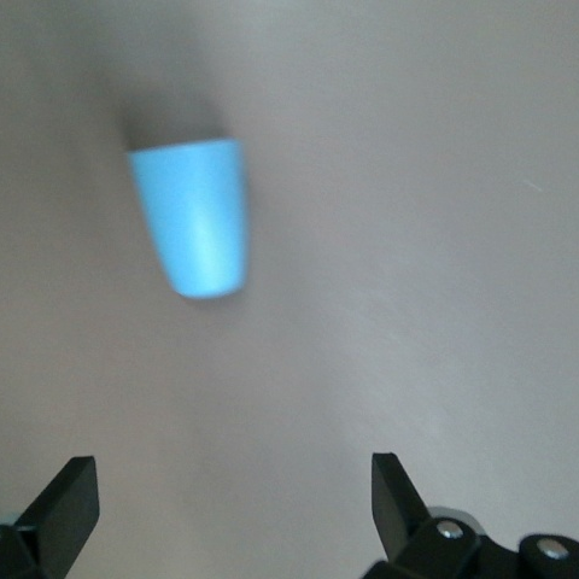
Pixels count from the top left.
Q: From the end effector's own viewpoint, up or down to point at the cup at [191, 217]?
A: up
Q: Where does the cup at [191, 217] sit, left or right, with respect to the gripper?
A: left
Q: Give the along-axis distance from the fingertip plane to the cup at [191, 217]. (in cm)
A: 19.9
